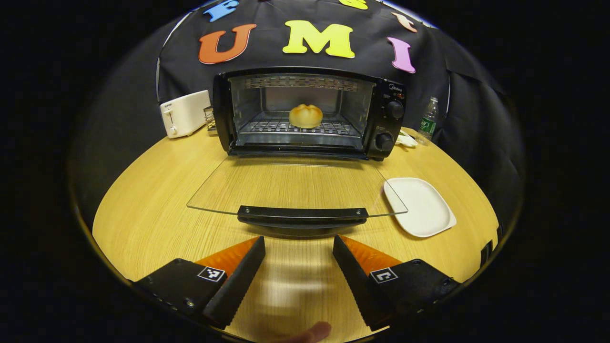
> Does the round bread roll at x=305, y=116 measure less than 30 millimeters from side to side? True or false?
False
> between the white plate at x=419, y=206 and the white toaster at x=185, y=113 which is further from camera
The white toaster
